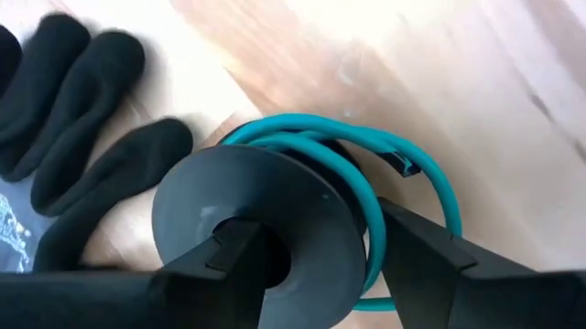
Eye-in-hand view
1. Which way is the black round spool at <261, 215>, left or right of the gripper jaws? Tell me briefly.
Relative to the end effector, the black round spool at <261, 215> falls on the left.
